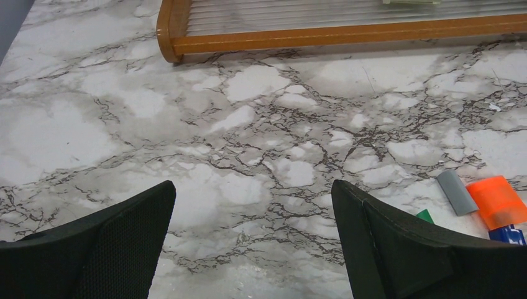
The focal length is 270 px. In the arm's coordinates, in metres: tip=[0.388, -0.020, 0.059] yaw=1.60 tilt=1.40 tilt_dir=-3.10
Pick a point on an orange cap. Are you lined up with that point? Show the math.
Orange cap: pixel (498, 201)
Going straight down, the gripper lands at: (259, 213)
Error right in the picture ≈ 0.155 m
Error up in the picture ≈ -0.002 m
Picture right, in the arm's axes = (cos(yaw), sin(yaw)) = (cos(1.60), sin(1.60)) = (-0.029, 1.000)
Picture up, in the arm's axes = (-sin(yaw), cos(yaw)) = (-1.000, -0.029)
Move = error right × picture right + error up × picture up = 0.155 × (-0.029, 1.000) + (-0.002) × (-1.000, -0.029) = (-0.002, 0.155) m
Goal = tip + move = (0.388, -0.020) + (-0.002, 0.155) = (0.386, 0.135) m
Length of the move = √((-0.002)² + 0.155²) = 0.155 m
Lined up (within 0.02 m)? 0.155 ≥ 0.02, so no
